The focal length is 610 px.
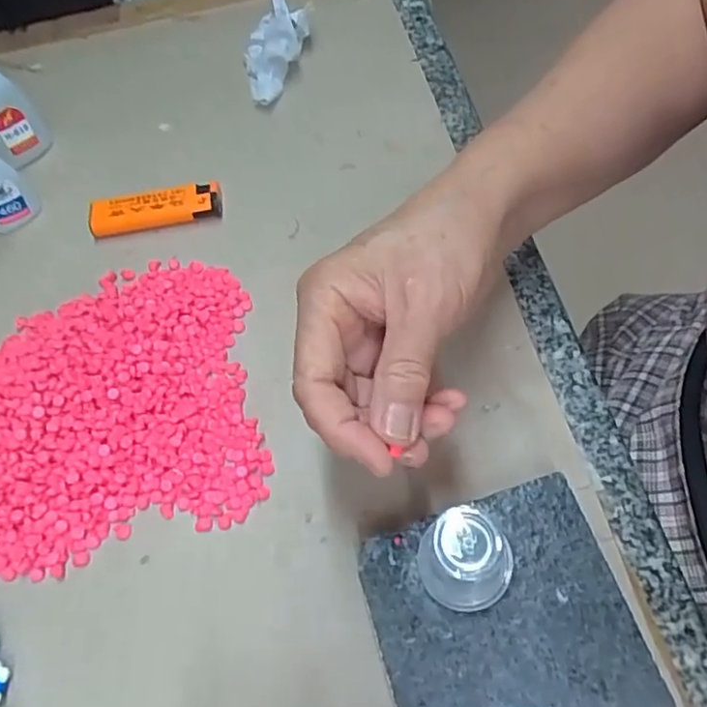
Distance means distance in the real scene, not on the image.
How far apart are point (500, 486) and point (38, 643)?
217 mm

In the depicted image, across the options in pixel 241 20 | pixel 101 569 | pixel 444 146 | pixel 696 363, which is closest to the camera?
pixel 101 569

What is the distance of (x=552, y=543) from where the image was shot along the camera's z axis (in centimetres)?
25.3

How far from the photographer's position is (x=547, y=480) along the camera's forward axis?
266 mm

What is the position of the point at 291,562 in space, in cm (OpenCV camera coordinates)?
(-2.8, 9.4, 28.3)

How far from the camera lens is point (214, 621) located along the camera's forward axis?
10.95 inches

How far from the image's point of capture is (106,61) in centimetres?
48.5

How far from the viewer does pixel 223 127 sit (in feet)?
1.412

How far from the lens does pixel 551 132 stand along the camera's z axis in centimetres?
27.6

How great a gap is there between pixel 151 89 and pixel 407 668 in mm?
423

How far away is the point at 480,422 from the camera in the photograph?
11.87 inches

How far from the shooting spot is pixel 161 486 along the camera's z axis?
0.300 m

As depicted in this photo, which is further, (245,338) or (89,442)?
(245,338)

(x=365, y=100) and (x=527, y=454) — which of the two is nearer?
(x=527, y=454)

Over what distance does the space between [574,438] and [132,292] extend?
256mm

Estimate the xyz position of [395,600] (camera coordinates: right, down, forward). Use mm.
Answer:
(17, 100, 252)

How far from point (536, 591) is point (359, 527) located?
0.272 feet

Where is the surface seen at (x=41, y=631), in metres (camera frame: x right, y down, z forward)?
(-0.137, 0.122, 0.283)

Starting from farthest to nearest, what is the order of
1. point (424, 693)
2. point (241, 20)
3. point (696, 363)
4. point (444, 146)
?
point (241, 20), point (444, 146), point (696, 363), point (424, 693)

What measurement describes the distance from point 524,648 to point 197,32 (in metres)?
0.489

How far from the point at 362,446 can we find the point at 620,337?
0.915ft

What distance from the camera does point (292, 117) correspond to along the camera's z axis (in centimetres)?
41.7

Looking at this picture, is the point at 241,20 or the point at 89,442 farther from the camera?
the point at 241,20
